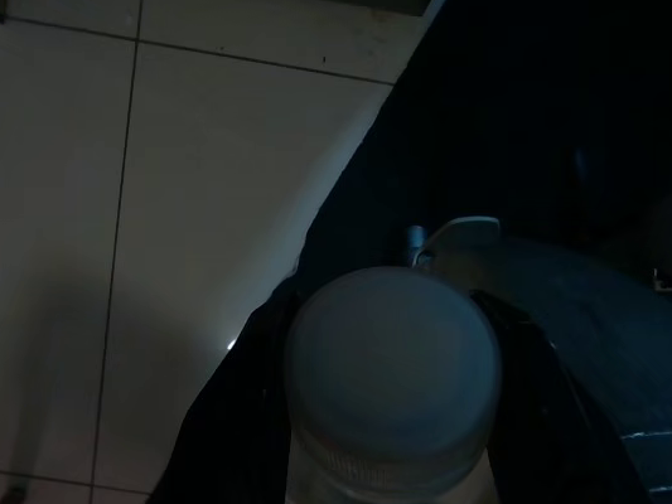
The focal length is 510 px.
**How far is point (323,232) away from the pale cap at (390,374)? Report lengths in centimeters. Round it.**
59

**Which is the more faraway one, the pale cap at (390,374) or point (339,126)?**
point (339,126)

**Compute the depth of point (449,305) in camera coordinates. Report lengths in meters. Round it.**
0.08

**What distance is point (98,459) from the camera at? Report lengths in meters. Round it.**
0.76

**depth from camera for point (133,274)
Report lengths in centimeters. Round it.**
69

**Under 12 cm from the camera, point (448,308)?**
yes

